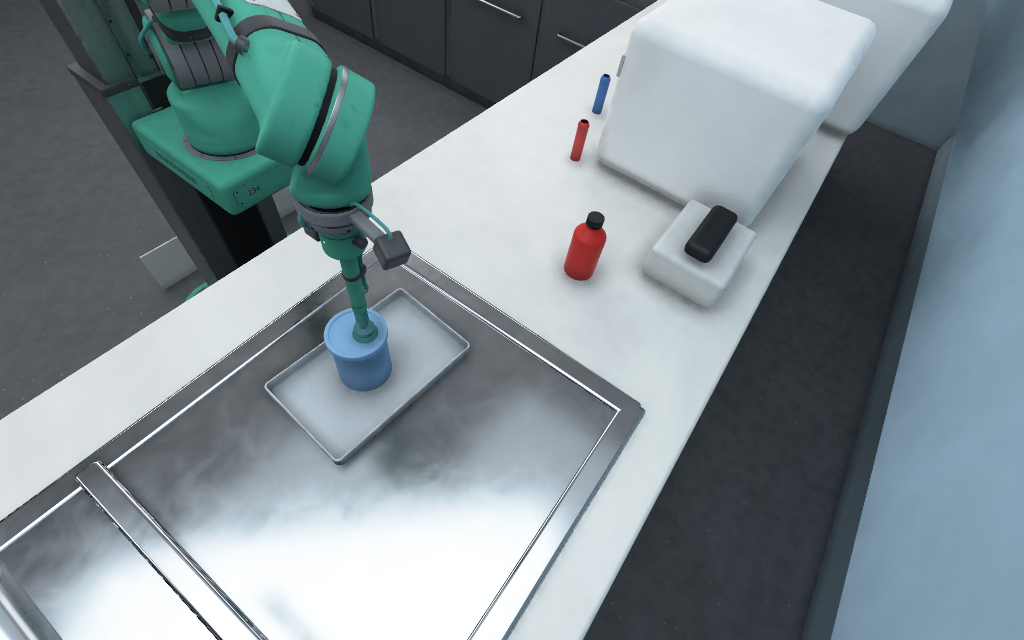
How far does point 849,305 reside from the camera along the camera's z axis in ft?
7.11

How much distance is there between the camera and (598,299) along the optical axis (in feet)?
2.74

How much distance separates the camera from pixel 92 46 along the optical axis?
0.88 m

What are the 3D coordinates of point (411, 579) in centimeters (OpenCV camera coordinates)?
(-11.7, 30.3, 55.6)

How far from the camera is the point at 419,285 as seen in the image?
0.81m

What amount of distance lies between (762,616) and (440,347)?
4.445 ft

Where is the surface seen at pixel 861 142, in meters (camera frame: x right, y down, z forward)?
(2.209, -1.122, 3.005)

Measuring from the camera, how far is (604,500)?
63.5 centimetres

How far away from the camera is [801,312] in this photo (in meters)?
2.11

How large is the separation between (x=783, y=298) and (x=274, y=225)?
2.08 meters

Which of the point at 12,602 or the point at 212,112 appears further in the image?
the point at 212,112

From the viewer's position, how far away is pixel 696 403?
73.7 centimetres

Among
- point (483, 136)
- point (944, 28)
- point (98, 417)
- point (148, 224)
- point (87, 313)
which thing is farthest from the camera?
point (944, 28)

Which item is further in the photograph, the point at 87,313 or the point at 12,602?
the point at 87,313

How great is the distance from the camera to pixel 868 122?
10.375ft

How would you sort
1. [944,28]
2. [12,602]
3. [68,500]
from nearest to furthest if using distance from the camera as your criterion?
1. [12,602]
2. [68,500]
3. [944,28]

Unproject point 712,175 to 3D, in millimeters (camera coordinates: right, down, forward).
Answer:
(384, -276, 910)

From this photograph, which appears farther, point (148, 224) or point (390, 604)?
point (148, 224)

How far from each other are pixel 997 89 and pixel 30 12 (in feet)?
14.82

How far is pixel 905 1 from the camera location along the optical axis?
1.01 meters

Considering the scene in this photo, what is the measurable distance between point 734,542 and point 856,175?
94.44 inches

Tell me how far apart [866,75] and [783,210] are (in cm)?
43.0

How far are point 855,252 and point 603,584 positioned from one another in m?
2.51
